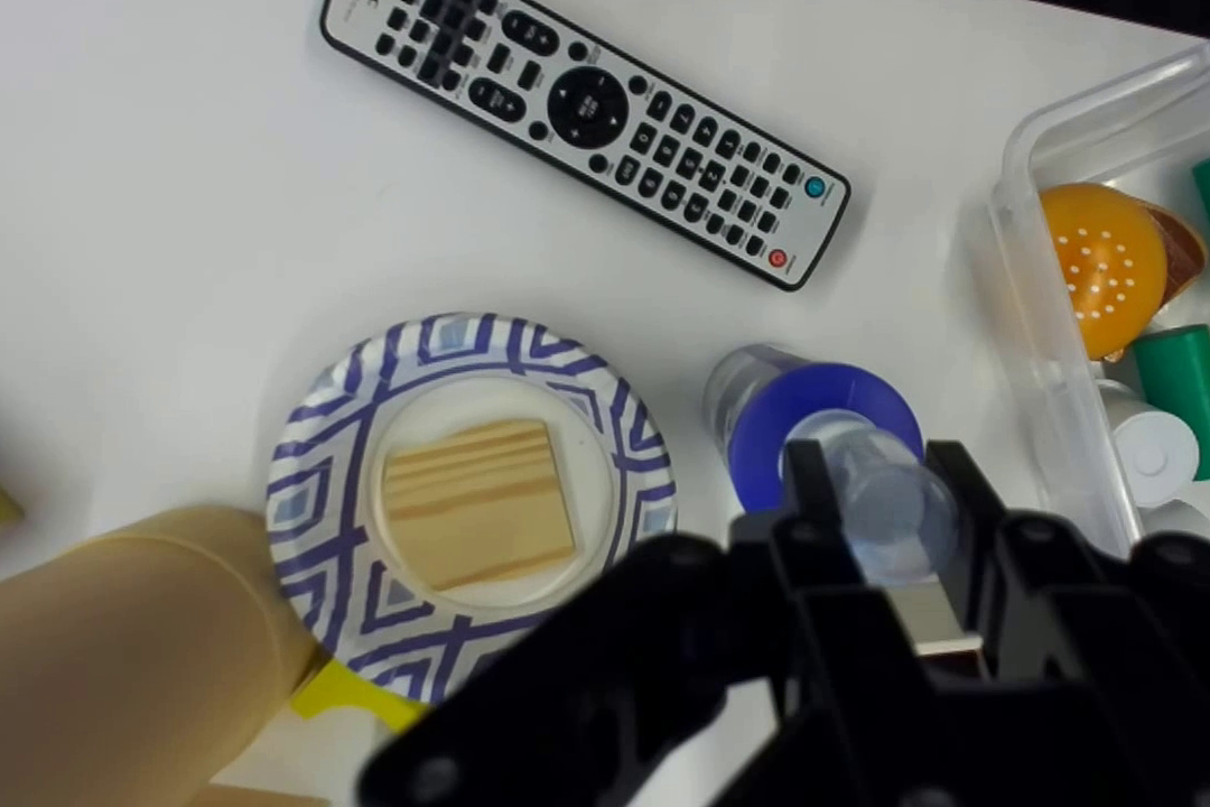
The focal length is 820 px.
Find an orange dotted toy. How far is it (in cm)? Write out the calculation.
Pixel: (1105, 231)
Edge pixels: (1090, 184), (1137, 335)
Span in the image = sqrt((1137 - 1090)**2 + (335 - 184)**2) = 158 px
True span ~ 6.4 cm
Depth = focal length * true span / span in the image = 820 * 6.4 / 158 = 33.2 cm
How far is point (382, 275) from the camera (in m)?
0.333
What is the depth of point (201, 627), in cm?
26.2
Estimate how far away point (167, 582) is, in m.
0.267
